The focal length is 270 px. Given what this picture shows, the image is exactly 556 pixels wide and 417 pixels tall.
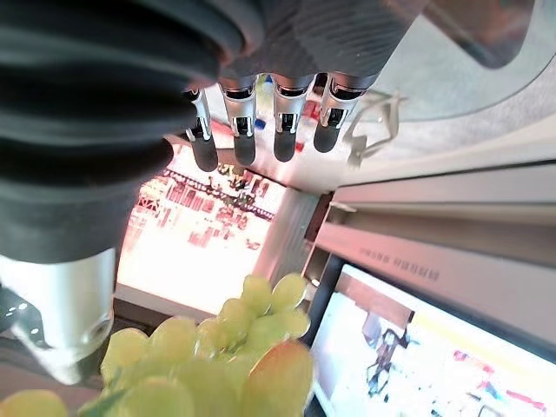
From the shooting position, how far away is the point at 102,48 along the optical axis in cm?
3.7

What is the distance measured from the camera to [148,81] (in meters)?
0.045

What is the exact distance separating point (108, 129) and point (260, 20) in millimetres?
44

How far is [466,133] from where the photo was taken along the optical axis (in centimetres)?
131.4

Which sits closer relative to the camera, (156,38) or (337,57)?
(156,38)

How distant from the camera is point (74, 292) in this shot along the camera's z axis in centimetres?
5.6

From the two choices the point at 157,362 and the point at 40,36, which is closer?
the point at 40,36

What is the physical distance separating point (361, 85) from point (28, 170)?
0.108 meters

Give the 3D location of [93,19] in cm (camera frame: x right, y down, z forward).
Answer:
(-2.2, -2.6, 3.5)

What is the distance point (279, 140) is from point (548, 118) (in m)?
1.394

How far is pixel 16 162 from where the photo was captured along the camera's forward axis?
0.131 ft

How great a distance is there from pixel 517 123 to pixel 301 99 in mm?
1449

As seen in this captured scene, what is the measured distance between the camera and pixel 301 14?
0.220 ft

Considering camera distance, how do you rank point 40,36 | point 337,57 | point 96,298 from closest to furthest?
point 40,36 < point 96,298 < point 337,57

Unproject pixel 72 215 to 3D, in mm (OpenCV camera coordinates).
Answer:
(-32, -1, 46)

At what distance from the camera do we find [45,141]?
0.132ft

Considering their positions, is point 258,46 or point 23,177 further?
point 258,46

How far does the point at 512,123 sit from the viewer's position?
1.128m

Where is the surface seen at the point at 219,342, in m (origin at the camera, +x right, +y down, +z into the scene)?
(-0.023, 0.061, 0.141)

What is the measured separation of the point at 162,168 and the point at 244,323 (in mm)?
114

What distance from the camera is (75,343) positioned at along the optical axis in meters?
0.062

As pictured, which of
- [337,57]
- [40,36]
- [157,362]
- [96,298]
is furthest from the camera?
[157,362]
